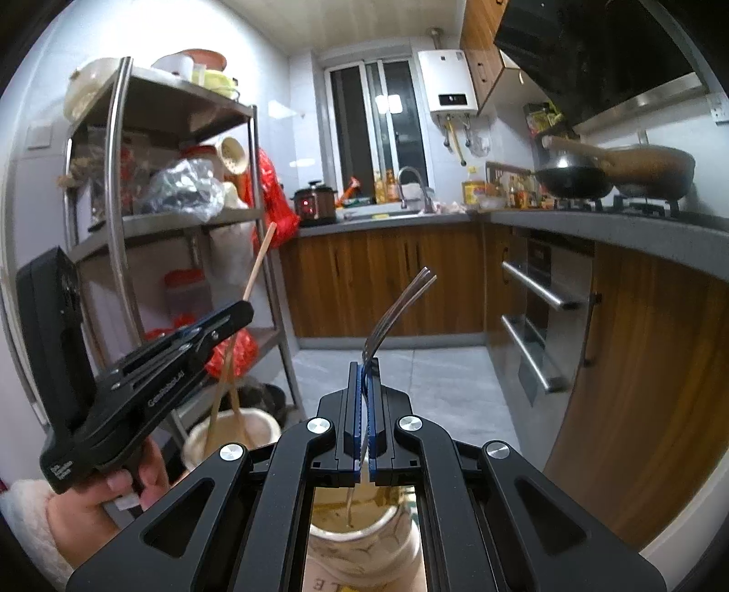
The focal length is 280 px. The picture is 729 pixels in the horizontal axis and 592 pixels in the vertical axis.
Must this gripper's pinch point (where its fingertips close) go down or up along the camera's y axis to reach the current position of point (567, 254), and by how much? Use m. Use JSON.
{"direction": "up", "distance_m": 0.138}

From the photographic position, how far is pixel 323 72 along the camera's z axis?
1802 millimetres

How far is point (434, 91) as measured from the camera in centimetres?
149.3

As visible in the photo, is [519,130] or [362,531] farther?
[519,130]

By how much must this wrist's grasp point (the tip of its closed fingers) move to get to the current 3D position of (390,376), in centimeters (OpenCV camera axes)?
(13.2, 36.0, 130.8)

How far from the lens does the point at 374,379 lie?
104 mm

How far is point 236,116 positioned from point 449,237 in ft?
3.830

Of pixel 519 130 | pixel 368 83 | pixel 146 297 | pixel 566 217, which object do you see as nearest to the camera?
pixel 566 217

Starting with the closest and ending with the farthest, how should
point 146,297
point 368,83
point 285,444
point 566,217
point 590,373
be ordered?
point 285,444, point 590,373, point 566,217, point 146,297, point 368,83

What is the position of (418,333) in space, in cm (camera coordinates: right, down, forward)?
(31.9, 19.0, 163.3)

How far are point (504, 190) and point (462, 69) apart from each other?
0.956 metres

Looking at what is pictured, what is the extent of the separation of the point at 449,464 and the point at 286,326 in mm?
1749

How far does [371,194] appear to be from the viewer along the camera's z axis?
2.090 meters

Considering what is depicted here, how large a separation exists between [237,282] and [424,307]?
1006 millimetres

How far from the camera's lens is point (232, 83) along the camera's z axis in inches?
25.35

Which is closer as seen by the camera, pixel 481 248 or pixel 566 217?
pixel 566 217

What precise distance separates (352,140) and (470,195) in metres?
1.035

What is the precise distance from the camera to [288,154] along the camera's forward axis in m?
1.775

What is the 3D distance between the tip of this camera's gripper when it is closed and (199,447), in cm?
15.9

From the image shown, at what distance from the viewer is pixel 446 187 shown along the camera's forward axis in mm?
1832

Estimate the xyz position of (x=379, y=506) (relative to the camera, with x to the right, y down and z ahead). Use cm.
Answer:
(1.0, 14.2, 15.6)

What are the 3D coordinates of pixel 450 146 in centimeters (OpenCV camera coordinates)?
(61.8, -110.8, 173.8)

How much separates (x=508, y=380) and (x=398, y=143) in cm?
184.2

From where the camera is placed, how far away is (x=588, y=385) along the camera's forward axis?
0.400 m

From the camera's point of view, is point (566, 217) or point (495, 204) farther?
point (495, 204)

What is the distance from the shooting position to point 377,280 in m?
1.586

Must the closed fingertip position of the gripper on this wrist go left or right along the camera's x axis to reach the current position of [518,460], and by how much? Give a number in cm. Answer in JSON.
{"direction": "right", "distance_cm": 4.1}
